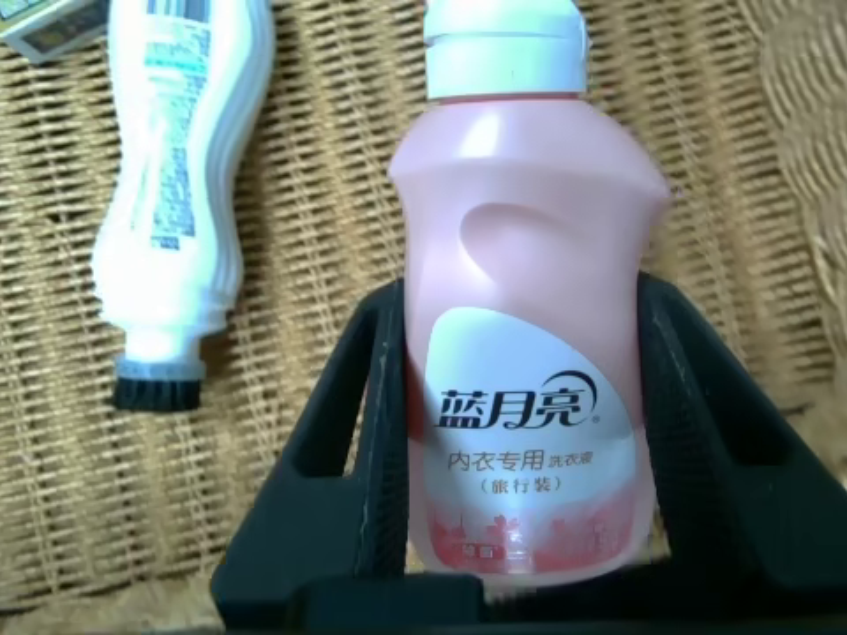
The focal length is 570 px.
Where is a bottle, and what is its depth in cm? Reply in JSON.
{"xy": [533, 187], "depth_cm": 9.1}
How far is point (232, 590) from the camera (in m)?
0.065
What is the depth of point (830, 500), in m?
0.071
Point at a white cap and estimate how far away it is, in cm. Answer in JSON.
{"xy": [509, 44], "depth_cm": 9.2}
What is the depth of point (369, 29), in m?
0.216
